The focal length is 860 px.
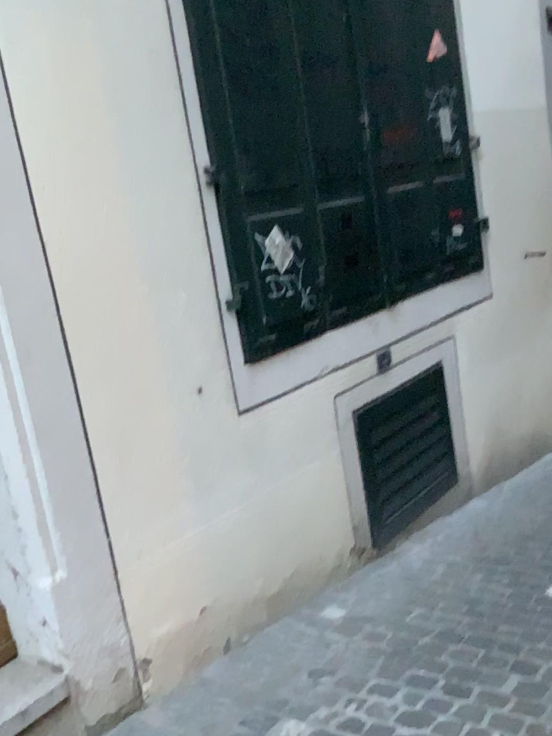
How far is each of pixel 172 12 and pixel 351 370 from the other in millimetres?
1582

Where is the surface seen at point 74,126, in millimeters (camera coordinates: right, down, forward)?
(-580, -696, 2475)

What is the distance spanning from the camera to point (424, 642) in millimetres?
2936

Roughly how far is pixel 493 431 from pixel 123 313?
2.84 m

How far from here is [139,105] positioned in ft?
8.78

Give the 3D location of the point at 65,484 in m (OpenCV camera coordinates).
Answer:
(-0.60, 0.33, 2.43)

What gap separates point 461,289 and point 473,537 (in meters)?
1.32

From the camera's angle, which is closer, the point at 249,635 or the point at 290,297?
the point at 249,635

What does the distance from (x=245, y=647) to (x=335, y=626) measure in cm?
35

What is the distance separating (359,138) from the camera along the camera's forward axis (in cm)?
370

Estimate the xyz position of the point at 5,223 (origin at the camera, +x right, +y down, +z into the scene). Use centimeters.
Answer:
(-72, -38, 228)

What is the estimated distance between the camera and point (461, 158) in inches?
181

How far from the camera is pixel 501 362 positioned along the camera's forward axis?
16.2 ft

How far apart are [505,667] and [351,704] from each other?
533 mm

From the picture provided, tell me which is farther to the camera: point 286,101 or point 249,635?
point 286,101

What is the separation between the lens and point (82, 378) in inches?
97.3

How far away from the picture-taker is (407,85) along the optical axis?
13.5 ft

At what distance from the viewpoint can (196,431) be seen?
2.87m

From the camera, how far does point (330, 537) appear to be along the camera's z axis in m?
3.52

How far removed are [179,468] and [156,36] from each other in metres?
1.39
